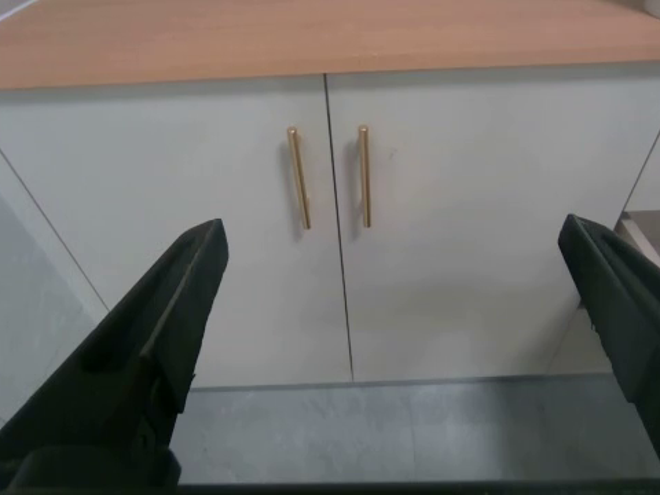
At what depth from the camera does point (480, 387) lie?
3.226 feet

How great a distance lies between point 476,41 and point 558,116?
13.2cm

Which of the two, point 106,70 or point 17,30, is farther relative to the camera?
point 17,30

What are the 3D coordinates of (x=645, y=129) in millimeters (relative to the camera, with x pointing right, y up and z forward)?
(381, 142, 512)

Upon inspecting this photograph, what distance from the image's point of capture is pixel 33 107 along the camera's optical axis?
504 mm

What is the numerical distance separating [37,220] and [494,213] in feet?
2.004

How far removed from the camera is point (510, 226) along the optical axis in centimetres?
61.9

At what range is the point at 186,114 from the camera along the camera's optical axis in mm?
503

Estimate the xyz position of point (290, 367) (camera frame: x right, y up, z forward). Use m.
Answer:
(-0.076, -0.233, 0.872)

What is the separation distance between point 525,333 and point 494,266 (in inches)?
8.31

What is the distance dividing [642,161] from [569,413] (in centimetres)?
61.6

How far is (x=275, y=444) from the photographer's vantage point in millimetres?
938

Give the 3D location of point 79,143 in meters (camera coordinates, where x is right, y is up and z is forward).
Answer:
(-0.287, 0.119, 0.532)

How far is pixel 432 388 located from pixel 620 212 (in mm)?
565

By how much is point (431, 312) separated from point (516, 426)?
0.383 meters

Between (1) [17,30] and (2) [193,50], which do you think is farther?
(1) [17,30]

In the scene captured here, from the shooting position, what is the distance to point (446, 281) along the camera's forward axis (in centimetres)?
70.0

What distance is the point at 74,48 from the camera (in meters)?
0.506

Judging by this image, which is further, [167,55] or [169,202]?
[169,202]

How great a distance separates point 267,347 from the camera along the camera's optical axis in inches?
32.23

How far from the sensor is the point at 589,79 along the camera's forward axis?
46.7 centimetres
